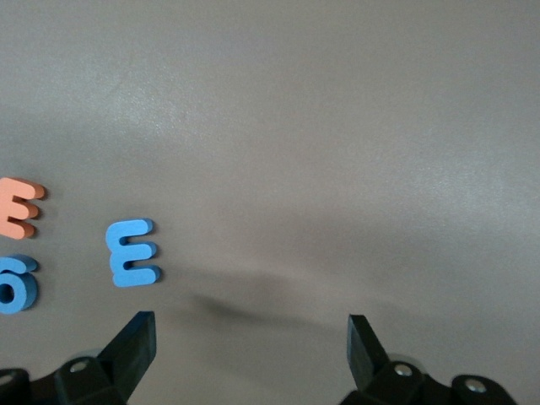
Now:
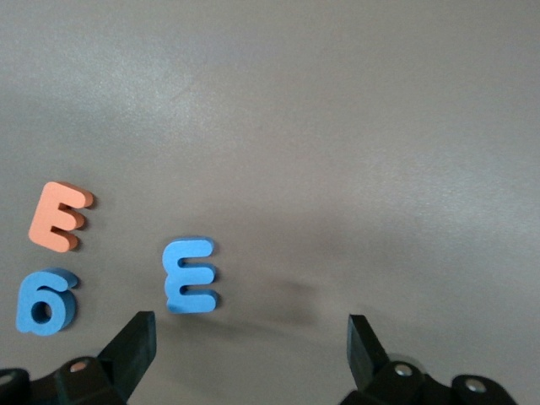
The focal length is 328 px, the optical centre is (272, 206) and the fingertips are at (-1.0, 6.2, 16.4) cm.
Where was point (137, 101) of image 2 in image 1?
[75, 102]
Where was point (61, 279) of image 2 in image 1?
[20, 263]
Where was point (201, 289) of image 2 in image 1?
[143, 265]
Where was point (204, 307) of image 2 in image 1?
[146, 280]
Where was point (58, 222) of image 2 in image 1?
[13, 212]
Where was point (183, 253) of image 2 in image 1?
[123, 232]
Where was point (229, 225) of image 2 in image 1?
[165, 206]
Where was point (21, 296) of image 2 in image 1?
out of view
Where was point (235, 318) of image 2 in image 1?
[178, 290]
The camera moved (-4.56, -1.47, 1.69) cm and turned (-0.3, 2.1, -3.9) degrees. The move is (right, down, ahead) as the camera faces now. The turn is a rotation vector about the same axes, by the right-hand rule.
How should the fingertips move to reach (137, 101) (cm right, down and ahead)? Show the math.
In image 1: (75, 102)
Lens distortion: small
With the camera's turn undone = (75, 102) rotated by (0.3, -2.1, 3.9) degrees = (66, 84)
Shift in x = 66 - 137 = -71 px
Pixels from centre = 66 - 272 = -206 px
Depth = (focal length * move right - pixels from centre * move ahead) / shift = (328 * (-4.56) - (-206) * 1.69) / (-71) = (-1495.68 - (-348.14)) / (-71) = -1147.54 / (-71) = 16.2 cm
Right of the camera = (x - centre x) * depth / focal length = (137 - 272) * 16.2 / 328 = -6.7 cm
Down from the camera = (y - centre y) * depth / focal length = (101 - 206) * 16.2 / 328 = -5.2 cm
From the fingertips = (right, down, depth) - fingertips = (-6.7, -5.2, 16.2) - (-1.0, 6.2, 16.4) = (-5.7, -11.4, -0.2) cm
Between the fingers? no
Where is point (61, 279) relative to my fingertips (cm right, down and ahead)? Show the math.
In image 1: (20, 263)
Lens distortion: small
With the camera's turn undone = (20, 263) rotated by (0.3, -2.1, 3.9) degrees = (-3, 245)
Shift in x = -3 - 61 = -64 px
Pixels from centre = -3 - 272 = -275 px
Depth = (focal length * move right - pixels from centre * move ahead) / shift = (328 * (-4.56) - (-275) * 1.69) / (-64) = (-1495.68 - (-464.75)) / (-64) = -1030.93 / (-64) = 16.1 cm
Right of the camera ≈ -10.5 cm
Down from the camera ≈ 3.7 cm
From the fingertips = (right, down, depth) - fingertips = (-10.5, 3.7, 16.1) - (-1.0, 6.2, 16.4) = (-9.5, -2.5, -0.3) cm
Between the fingers? no
